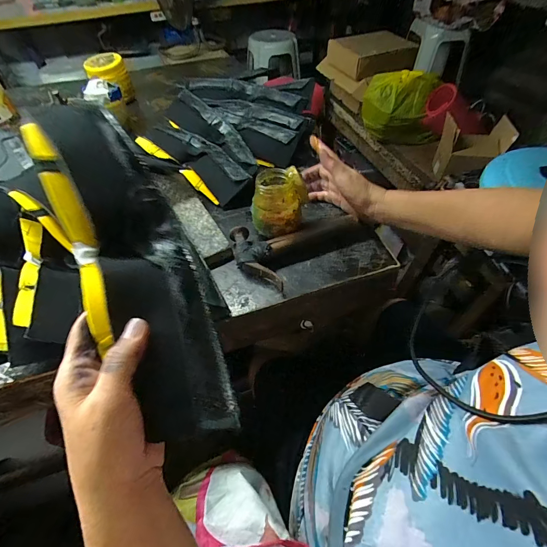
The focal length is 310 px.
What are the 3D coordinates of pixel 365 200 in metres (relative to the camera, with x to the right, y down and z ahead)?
(0.126, -0.100, 0.431)

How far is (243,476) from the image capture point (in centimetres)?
39.3

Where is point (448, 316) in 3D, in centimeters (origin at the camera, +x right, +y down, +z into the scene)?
(58.6, 14.4, 105.1)

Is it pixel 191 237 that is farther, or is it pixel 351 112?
pixel 351 112

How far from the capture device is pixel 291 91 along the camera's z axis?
0.666 m

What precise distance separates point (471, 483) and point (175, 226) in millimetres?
290

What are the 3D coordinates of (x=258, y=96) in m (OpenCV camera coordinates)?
(-0.033, -0.394, 0.700)

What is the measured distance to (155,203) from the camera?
28.0 centimetres

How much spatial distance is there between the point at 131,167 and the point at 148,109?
0.685 m

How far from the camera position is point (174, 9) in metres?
1.606

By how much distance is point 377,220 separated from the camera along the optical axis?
451 mm

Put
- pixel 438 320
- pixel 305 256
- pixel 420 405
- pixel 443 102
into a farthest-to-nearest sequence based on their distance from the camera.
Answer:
pixel 438 320 → pixel 443 102 → pixel 305 256 → pixel 420 405

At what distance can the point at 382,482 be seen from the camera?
0.225m

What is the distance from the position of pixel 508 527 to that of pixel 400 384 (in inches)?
8.33

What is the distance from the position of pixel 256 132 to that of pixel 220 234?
0.265 meters

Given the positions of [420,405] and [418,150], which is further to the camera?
[418,150]

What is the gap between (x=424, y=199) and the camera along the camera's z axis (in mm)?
414

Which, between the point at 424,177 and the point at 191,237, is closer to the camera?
the point at 191,237

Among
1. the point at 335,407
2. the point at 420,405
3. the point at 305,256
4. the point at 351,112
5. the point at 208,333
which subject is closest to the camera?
the point at 208,333

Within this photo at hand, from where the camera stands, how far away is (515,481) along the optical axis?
16.1 cm

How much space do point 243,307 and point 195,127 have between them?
0.432 m

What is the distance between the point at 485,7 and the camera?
1516 millimetres

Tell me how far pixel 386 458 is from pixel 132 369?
0.651 ft
